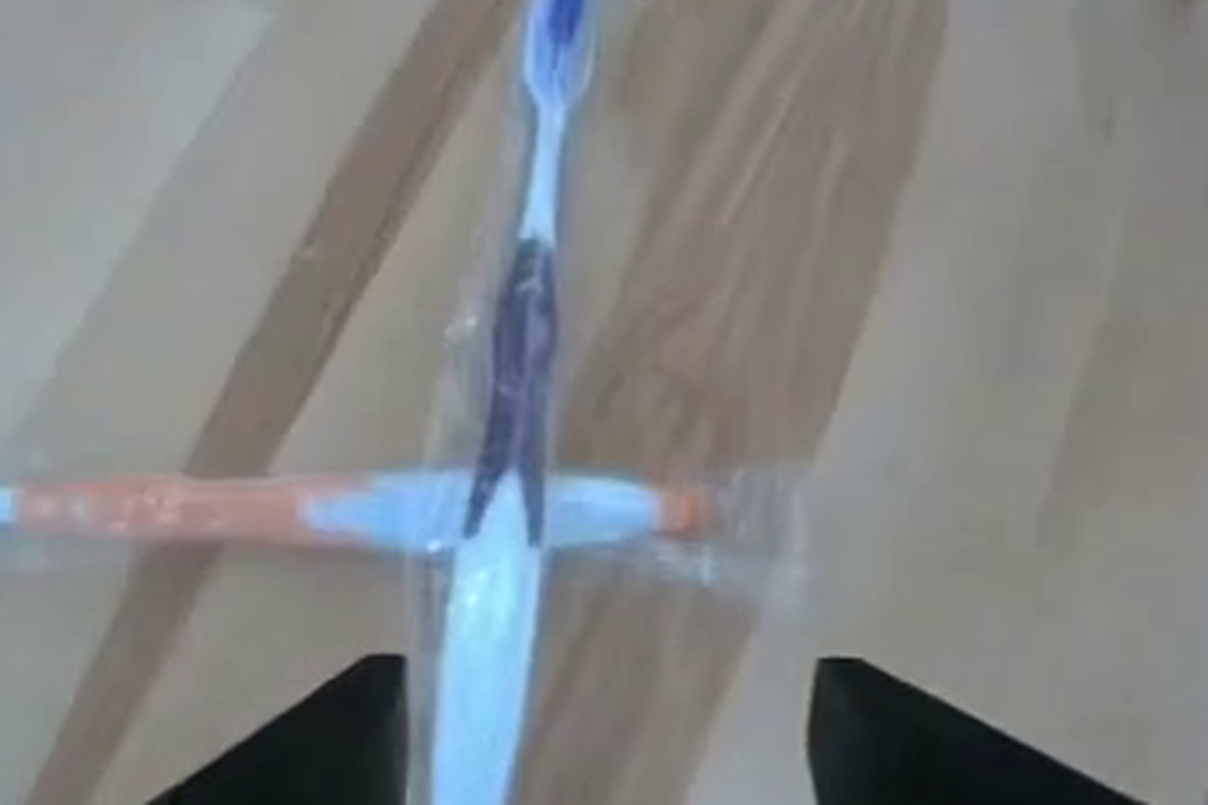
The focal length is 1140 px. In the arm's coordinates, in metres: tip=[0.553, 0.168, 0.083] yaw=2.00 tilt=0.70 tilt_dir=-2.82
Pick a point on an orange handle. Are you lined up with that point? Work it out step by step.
Orange handle: pixel (159, 505)
Going straight down, the gripper lands at: (524, 787)
Error right in the image ≈ -0.065 m
Error up in the image ≈ 0.047 m
Image right, in the arm's axes = (cos(yaw), sin(yaw)) = (cos(2.00), sin(2.00)) = (-0.416, 0.909)
Image up, in the arm's axes = (-sin(yaw), cos(yaw)) = (-0.909, -0.416)
Move = error right × image right + error up × image up = -0.065 × (-0.416, 0.909) + 0.047 × (-0.909, -0.416) = (-0.016, -0.079) m
Target = tip + move = (0.553, 0.168) + (-0.016, -0.079) = (0.537, 0.089) m
Distance to move = √((-0.016)² + (-0.079)²) = 0.081 m
Lined up (within 0.02 m)? 0.081 ≥ 0.02, so no
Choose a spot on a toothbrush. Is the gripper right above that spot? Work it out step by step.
Toothbrush: pixel (484, 673)
Going straight down, the gripper lands at: (524, 787)
Error right in the image ≈ -0.009 m
Error up in the image ≈ 0.015 m
Image right, in the arm's axes = (cos(yaw), sin(yaw)) = (cos(2.00), sin(2.00)) = (-0.416, 0.909)
Image up, in the arm's axes = (-sin(yaw), cos(yaw)) = (-0.909, -0.416)
Move = error right × image right + error up × image up = -0.009 × (-0.416, 0.909) + 0.015 × (-0.909, -0.416) = (-0.010, -0.014) m
Target = tip + move = (0.553, 0.168) + (-0.010, -0.014) = (0.543, 0.154) m
Distance to move = √((-0.010)² + (-0.014)²) = 0.017 m
Lined up (within 0.02 m)? 0.017 < 0.02, so yes
